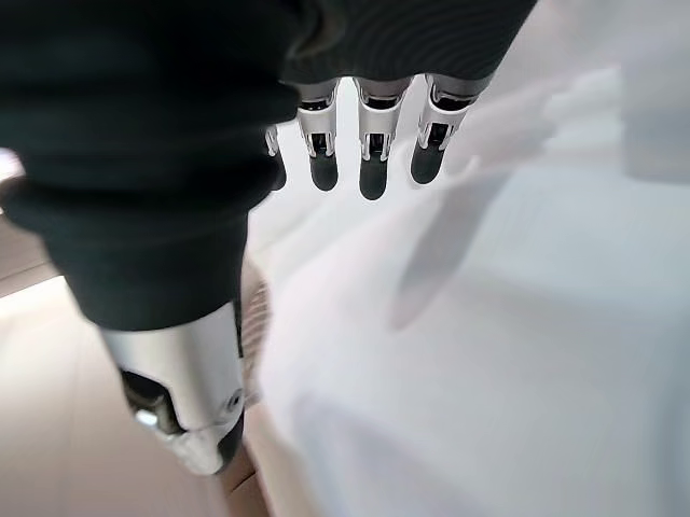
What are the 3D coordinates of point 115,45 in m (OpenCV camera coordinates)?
(-0.024, -0.026, 0.039)

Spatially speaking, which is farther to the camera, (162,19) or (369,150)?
(369,150)

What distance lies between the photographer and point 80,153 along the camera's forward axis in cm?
4.5

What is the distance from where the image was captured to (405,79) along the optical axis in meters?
0.112

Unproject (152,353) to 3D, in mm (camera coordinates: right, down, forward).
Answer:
(-34, 15, 67)

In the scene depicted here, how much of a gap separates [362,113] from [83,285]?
0.416 feet

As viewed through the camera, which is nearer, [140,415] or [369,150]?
[140,415]

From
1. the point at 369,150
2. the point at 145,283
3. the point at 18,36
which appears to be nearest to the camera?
the point at 18,36

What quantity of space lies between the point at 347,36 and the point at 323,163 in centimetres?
11.6

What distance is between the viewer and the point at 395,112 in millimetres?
143

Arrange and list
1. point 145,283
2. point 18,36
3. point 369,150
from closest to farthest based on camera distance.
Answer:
point 18,36, point 145,283, point 369,150

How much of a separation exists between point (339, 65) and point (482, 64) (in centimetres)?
3.2

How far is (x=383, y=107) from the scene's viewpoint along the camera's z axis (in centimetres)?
13.8

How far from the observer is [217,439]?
8.0 centimetres

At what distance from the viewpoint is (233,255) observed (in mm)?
65

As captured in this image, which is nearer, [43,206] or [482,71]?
[43,206]

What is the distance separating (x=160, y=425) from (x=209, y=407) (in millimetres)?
11

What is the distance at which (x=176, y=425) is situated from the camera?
2.96 inches

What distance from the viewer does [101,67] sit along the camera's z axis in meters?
0.039

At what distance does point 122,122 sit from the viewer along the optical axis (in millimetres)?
43

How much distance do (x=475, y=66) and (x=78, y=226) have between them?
8.1 cm

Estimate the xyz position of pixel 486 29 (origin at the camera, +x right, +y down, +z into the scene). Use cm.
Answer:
(2.9, -4.6, 6.3)
